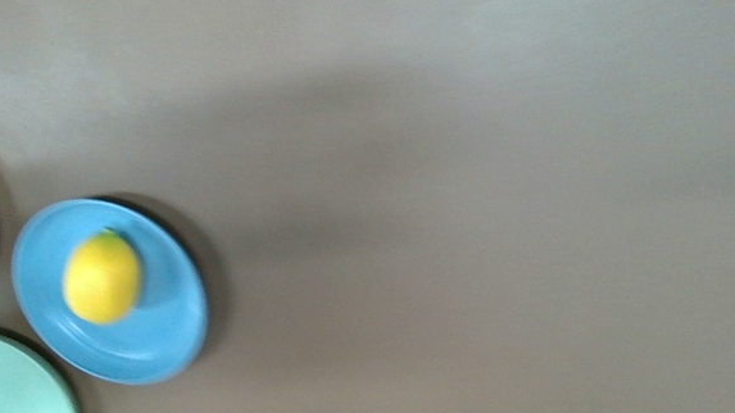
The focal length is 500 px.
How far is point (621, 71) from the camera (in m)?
0.366
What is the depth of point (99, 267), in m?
0.437
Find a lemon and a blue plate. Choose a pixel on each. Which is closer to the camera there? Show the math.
Lemon: pixel (103, 269), depth ≈ 43.8 cm
Blue plate: pixel (143, 349), depth ≈ 51.9 cm
Comparison: 43.8 < 51.9
Answer: lemon
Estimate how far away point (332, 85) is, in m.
0.405
